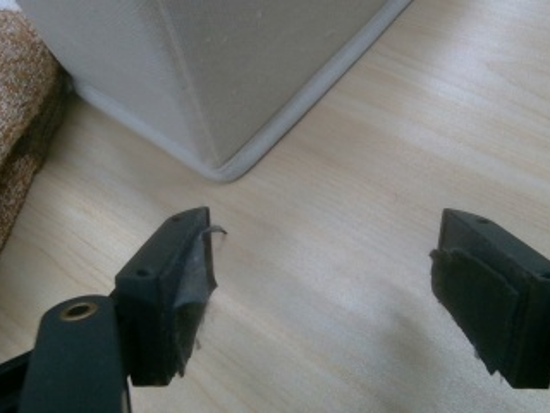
Question: Report the depth value at point (6, 243). I need it in cm.
Answer: 14.8

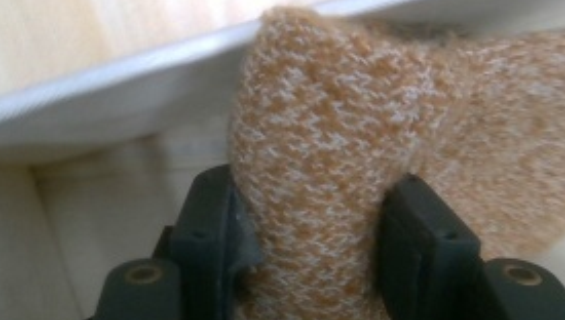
Question: Report the depth value at point (342, 275). I need it in cm.
Answer: 8.9

